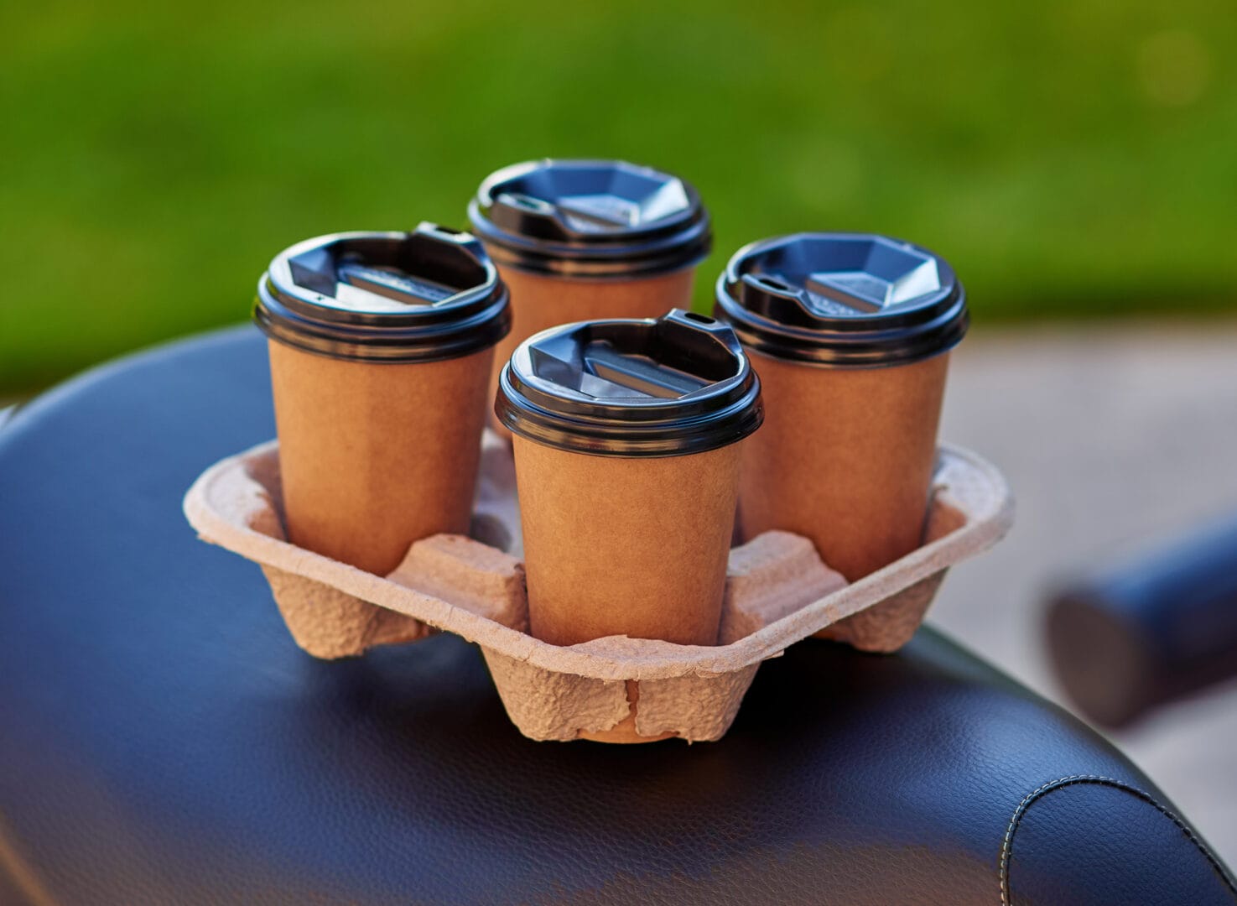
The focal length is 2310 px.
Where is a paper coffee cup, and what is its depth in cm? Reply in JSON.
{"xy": [629, 474], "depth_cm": 72.8}
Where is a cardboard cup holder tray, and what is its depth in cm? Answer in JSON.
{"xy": [593, 667], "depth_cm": 74.1}
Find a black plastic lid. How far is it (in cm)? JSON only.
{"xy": [632, 387], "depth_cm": 74.3}
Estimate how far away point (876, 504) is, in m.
0.82
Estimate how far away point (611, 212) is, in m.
0.88
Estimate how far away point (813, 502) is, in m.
0.82
